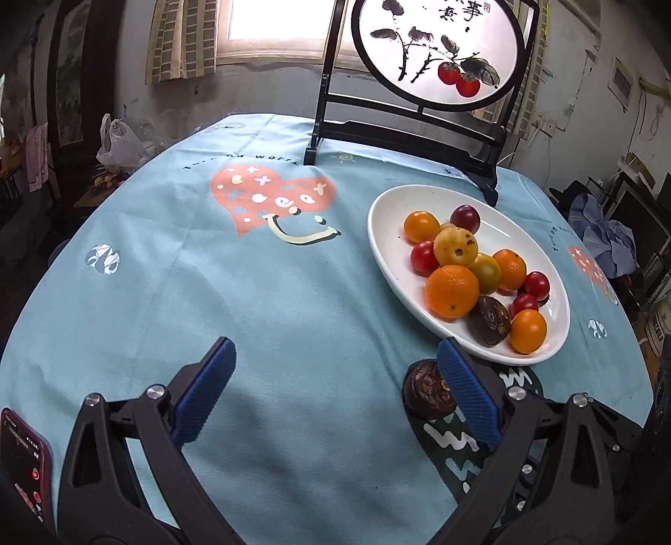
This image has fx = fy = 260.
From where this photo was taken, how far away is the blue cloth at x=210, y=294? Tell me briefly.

That's 184 millimetres.

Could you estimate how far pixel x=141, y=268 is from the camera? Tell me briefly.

The camera is 183 millimetres from pixel x=141, y=268.

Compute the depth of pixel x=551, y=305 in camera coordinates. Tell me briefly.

Close to 218 millimetres.

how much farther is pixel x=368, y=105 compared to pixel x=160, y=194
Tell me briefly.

Around 126 millimetres, I think.

